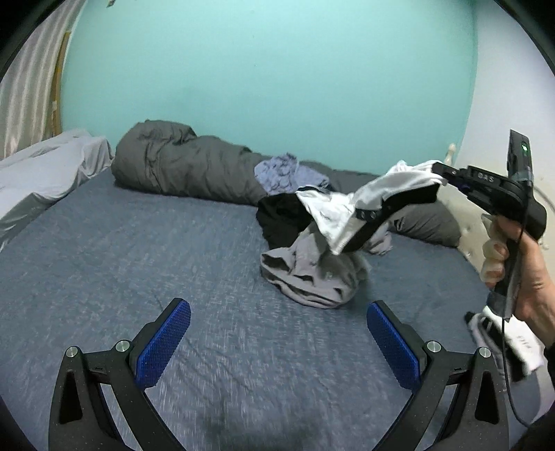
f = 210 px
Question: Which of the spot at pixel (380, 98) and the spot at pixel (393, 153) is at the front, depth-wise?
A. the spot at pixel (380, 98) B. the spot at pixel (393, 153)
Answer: A.

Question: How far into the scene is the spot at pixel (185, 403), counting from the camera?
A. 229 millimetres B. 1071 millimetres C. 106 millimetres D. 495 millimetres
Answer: A.

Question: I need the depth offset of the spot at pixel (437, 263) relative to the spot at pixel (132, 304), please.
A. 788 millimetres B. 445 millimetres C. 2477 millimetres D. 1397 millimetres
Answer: B.

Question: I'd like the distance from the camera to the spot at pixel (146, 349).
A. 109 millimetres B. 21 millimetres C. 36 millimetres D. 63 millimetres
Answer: D.

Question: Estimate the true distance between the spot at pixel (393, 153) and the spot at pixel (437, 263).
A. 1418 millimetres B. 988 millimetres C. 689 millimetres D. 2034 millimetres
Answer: C.

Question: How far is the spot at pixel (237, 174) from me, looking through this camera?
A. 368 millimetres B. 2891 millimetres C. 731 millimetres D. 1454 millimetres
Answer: C.

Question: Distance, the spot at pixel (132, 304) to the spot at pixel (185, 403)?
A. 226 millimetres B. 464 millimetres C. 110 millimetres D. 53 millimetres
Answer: A.

